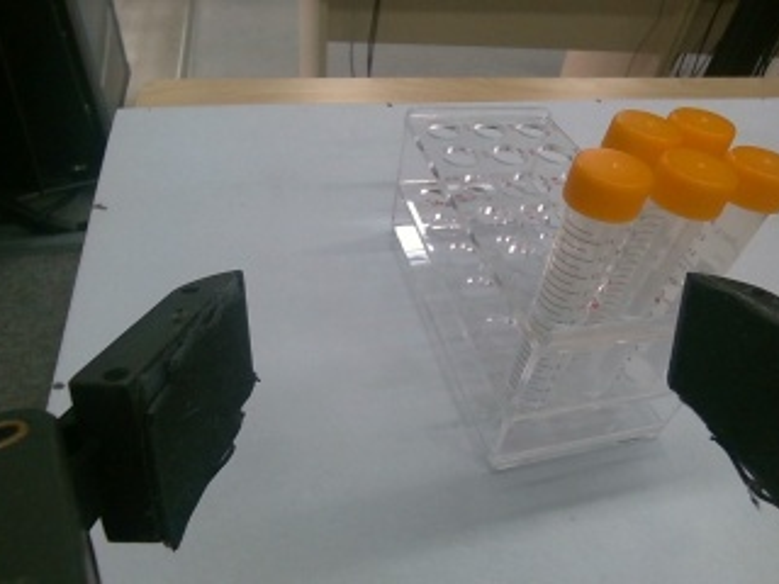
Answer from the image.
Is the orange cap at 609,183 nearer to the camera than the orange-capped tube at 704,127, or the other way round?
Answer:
orange cap
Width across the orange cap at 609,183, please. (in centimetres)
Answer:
2.0
